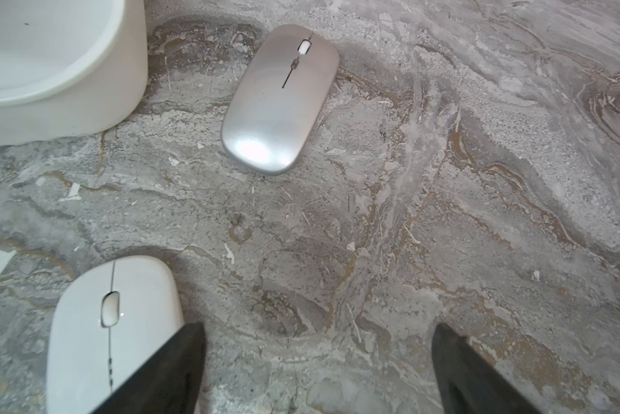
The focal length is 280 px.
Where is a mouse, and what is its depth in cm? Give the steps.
Location: (282, 90)
Edges: (247, 166), (310, 30)
Apparent size = sqrt((310 - 247)^2 + (166 - 30)^2) = 150 px
True size ≈ 10.8 cm
Distance from the camera = focal length * true size / apparent size = 280 * 10.8 / 150 = 20.2 cm
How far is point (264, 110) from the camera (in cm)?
18.6
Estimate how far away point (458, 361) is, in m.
0.076
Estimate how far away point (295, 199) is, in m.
0.199
